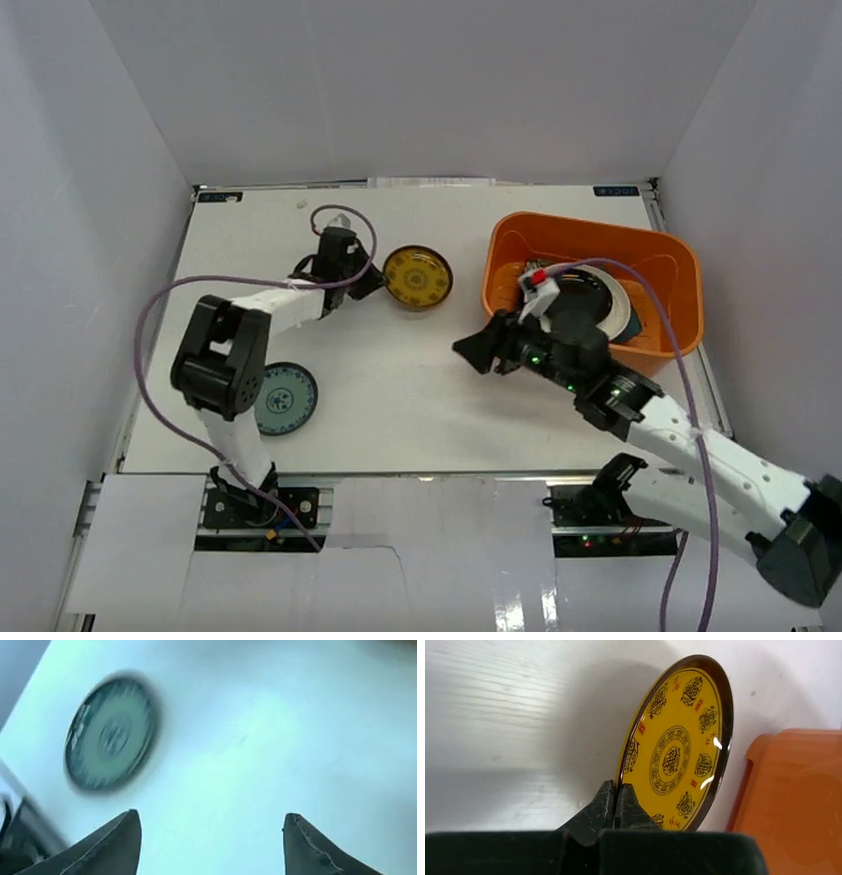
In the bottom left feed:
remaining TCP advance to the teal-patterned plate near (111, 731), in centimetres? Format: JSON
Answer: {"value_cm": 29}
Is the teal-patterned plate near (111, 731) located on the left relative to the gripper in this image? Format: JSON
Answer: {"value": true}
